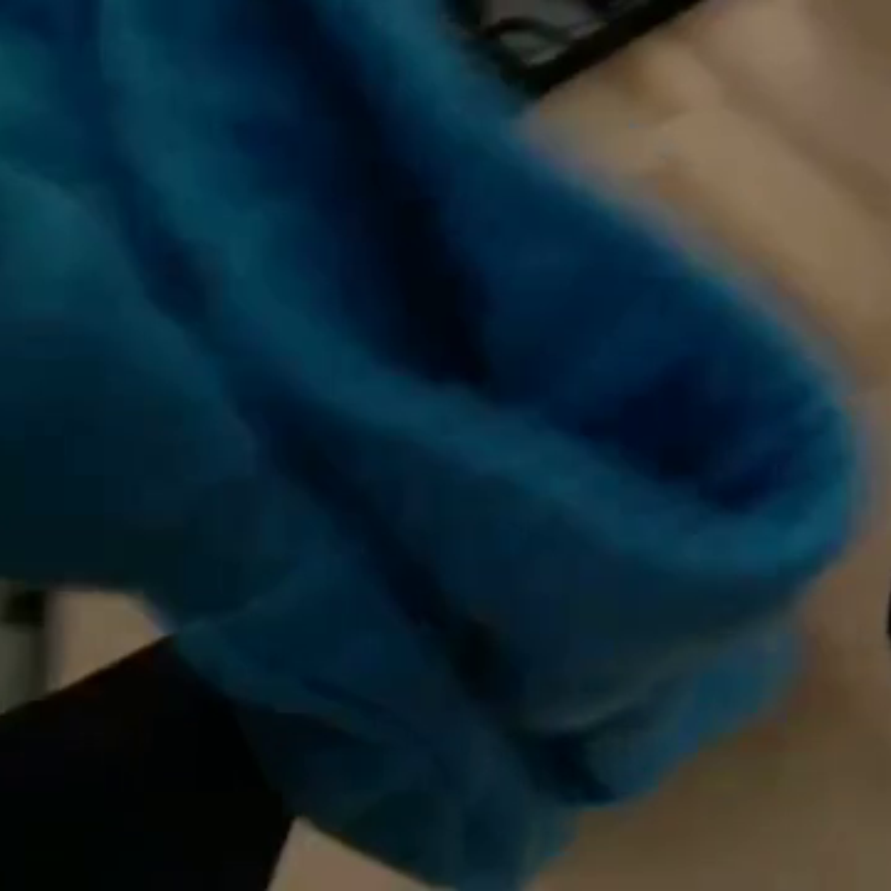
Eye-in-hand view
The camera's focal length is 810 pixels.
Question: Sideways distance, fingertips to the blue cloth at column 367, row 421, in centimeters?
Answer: Estimate: 2.4 cm to the left.

